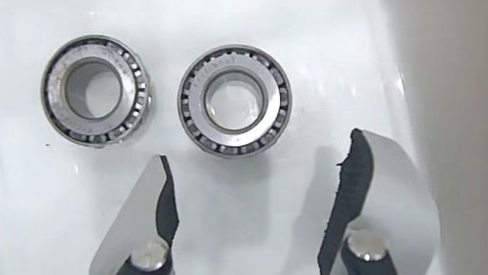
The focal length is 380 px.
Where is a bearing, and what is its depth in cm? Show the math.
Position in the image: (221, 70)
Opposite edges: (178, 100), (290, 100)
Apparent size = 290 - 178 = 112 px
Actual size ≈ 3.8 cm
Distance = focal length * actual size / apparent size = 380 * 3.8 / 112 = 12.9 cm
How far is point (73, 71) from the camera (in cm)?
12.8
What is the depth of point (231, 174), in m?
0.14
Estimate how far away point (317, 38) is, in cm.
13.7
